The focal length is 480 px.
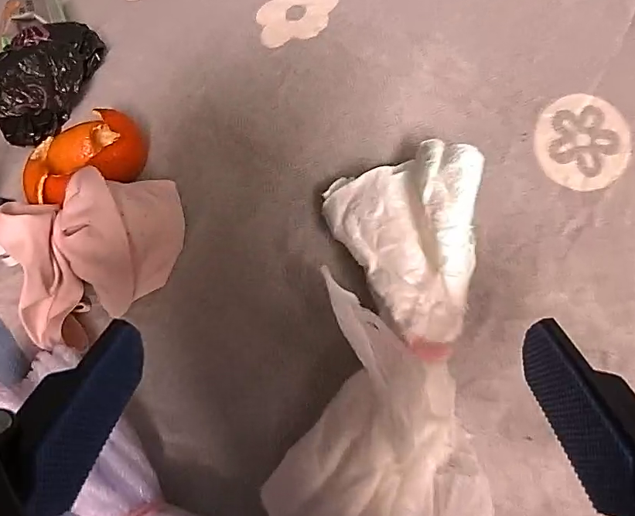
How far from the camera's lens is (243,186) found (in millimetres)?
203

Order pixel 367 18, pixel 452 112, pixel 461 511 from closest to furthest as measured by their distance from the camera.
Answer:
pixel 461 511, pixel 452 112, pixel 367 18

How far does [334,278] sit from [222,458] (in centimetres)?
8.1

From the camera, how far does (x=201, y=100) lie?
8.84 inches

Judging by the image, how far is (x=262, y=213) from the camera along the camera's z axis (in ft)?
0.64

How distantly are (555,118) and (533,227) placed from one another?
0.169ft

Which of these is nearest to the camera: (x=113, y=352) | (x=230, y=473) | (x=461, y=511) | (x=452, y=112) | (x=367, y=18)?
(x=113, y=352)

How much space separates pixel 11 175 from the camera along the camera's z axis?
24.0 centimetres

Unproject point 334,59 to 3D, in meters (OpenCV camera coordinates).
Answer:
(0.008, -0.094, 0.213)

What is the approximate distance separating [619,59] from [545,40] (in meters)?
0.04

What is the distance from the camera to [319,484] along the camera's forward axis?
0.14 metres

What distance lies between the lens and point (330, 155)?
198 millimetres

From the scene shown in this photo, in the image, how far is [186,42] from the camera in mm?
242

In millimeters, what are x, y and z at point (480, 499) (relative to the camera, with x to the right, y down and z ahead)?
(53, 83, 138)

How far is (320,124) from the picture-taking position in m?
0.20

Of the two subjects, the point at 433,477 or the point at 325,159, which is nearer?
the point at 433,477

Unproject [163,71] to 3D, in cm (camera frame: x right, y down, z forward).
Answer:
(-8.6, -10.0, 23.8)

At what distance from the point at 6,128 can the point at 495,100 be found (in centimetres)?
25.5

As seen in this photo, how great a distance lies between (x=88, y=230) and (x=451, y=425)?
0.471ft

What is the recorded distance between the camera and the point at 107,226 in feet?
0.53

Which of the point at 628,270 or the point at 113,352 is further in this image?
the point at 628,270

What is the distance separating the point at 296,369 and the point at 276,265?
0.04m

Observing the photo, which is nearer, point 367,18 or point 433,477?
point 433,477
